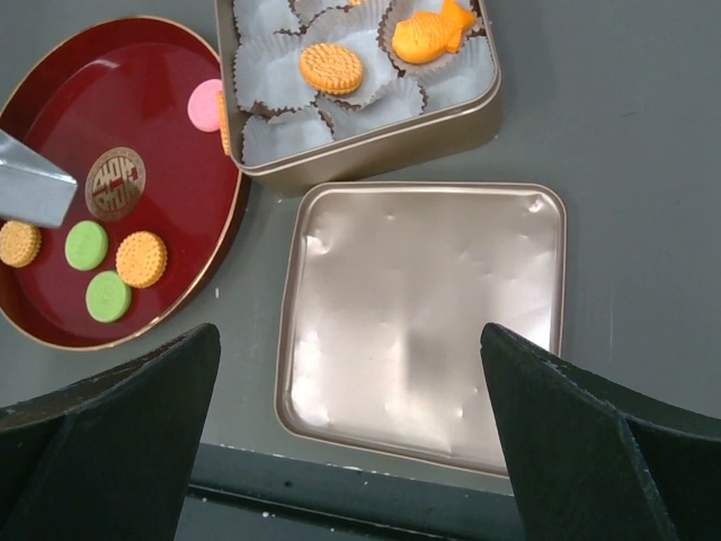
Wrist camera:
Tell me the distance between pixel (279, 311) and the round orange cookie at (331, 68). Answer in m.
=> Approx. 0.187 meters
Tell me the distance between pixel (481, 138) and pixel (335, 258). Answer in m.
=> Approx. 0.134 meters
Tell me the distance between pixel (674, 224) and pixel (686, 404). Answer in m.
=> Approx. 0.107 meters
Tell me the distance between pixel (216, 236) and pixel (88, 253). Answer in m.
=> Approx. 0.130 meters
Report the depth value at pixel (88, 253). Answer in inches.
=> Approx. 15.4 inches
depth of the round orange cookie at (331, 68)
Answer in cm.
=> Approx. 32.7 centimeters
